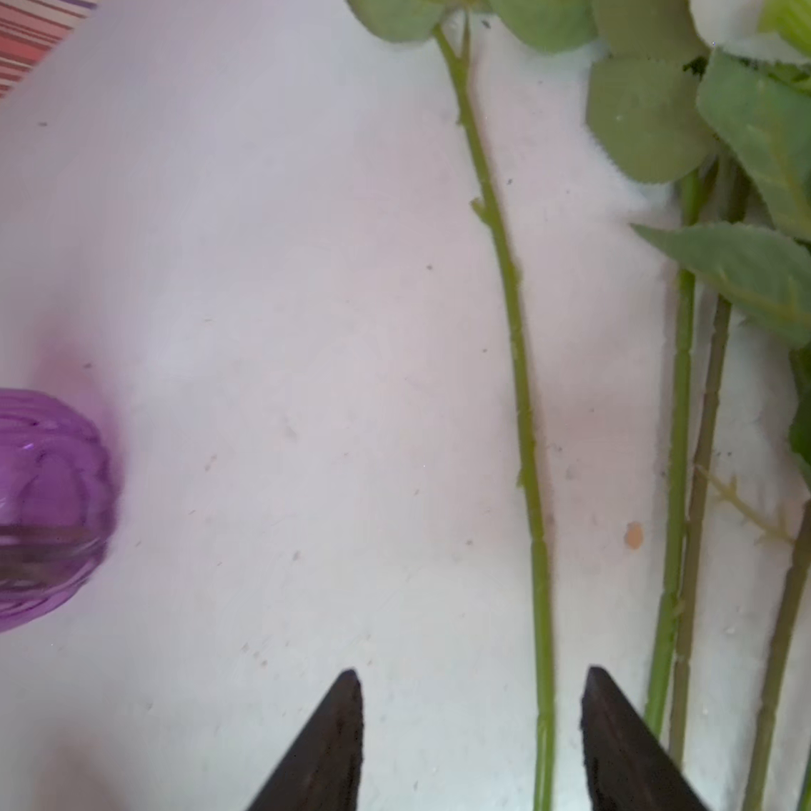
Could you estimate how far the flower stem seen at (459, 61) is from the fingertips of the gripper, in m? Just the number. 0.210
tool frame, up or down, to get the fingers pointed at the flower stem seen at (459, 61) up
